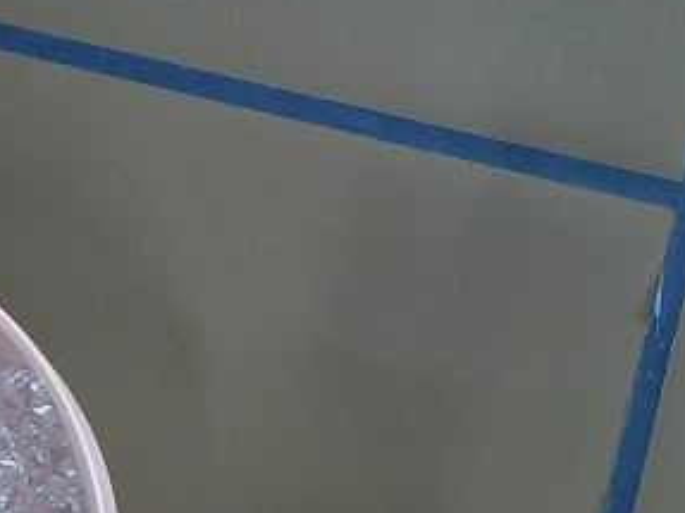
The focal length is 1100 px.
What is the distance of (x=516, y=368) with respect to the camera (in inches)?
14.99

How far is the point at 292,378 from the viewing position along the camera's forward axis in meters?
0.388

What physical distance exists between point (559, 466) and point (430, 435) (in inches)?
1.79

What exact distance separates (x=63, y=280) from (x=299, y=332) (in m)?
0.088

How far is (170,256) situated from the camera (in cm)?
40.3

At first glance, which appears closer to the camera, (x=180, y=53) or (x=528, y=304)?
(x=528, y=304)

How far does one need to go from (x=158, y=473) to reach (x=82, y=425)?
8.6 centimetres

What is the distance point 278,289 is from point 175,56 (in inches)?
3.82

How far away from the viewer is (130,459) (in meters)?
0.387

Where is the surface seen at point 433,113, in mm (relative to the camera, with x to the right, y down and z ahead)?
(33, -52, 404)

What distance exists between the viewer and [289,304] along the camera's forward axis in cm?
39.4

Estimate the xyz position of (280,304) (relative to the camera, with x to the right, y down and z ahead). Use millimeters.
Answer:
(-22, 17, 394)

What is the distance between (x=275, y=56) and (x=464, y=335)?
0.125 meters

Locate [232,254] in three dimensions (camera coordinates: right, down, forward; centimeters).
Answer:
(-3.9, -0.1, 40.0)

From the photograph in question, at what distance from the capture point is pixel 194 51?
1.375 ft

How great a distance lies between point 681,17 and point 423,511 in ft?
0.658

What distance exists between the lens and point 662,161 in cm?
39.1

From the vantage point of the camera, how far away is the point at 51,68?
0.424 meters

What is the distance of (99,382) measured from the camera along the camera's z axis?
39.5 cm

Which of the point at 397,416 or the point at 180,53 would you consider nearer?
the point at 397,416
